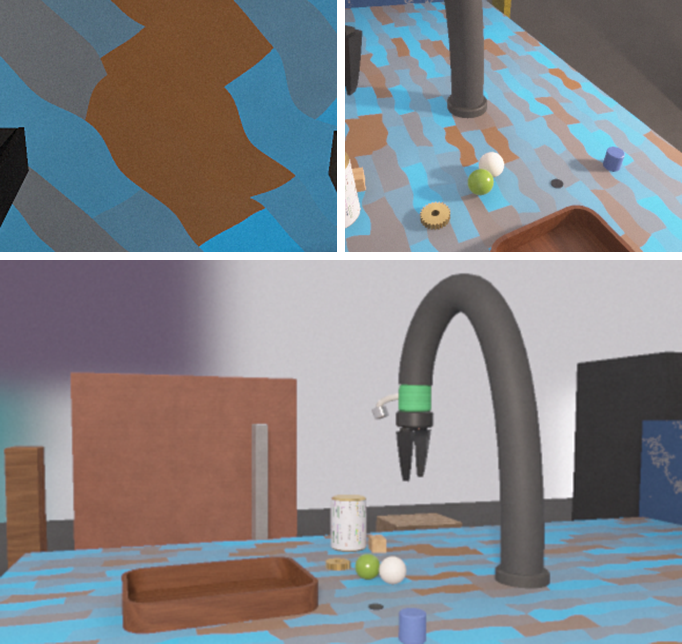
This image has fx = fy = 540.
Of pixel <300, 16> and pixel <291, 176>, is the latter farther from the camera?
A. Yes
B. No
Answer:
A
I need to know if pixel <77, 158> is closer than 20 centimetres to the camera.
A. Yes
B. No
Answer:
B
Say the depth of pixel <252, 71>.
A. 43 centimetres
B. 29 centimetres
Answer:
B
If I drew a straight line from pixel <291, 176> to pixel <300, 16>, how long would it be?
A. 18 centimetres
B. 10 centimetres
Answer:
B
